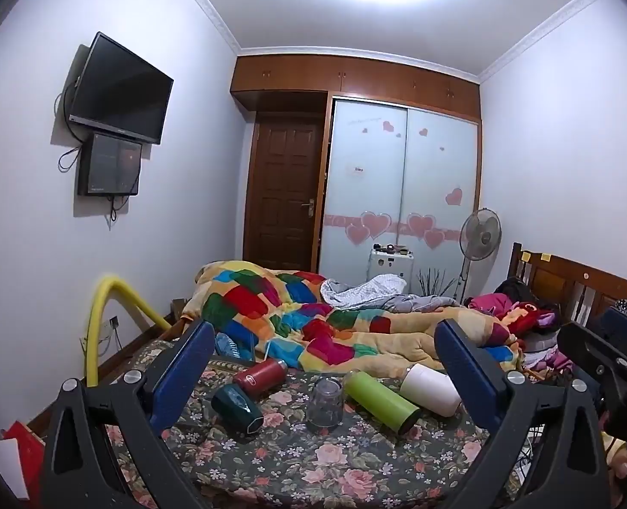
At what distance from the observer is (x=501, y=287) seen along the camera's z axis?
1425mm

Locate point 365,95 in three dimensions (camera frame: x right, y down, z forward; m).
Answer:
(0.479, -1.504, 2.128)

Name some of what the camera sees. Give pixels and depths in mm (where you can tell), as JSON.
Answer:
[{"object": "dark green cup", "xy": [237, 406], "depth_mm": 397}, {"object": "lime green bottle", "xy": [383, 400], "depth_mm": 440}, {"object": "patchwork quilt", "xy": [324, 321]}, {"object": "yellow tube", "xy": [100, 313]}, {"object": "clear glass cup", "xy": [326, 402]}, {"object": "floral bedspread", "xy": [307, 467], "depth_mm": 333}]

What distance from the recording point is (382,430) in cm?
41.6

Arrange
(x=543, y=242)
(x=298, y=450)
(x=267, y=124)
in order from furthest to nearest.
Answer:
(x=267, y=124) → (x=543, y=242) → (x=298, y=450)

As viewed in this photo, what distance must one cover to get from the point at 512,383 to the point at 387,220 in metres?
2.40

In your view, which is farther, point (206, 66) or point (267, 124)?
point (267, 124)

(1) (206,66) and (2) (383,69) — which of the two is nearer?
(1) (206,66)

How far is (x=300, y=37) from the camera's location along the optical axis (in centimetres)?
185.6

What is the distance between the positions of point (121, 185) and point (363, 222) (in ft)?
6.45

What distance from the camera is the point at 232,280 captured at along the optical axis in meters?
1.07

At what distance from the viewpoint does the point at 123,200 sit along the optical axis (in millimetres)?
1166

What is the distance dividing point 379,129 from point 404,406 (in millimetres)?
2348

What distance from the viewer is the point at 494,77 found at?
163.2 centimetres

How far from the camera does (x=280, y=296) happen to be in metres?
1.19

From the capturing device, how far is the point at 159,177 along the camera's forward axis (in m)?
1.49

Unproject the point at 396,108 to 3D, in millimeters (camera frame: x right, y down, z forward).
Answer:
(784, -1392, 2146)

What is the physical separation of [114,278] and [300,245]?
2.16 metres
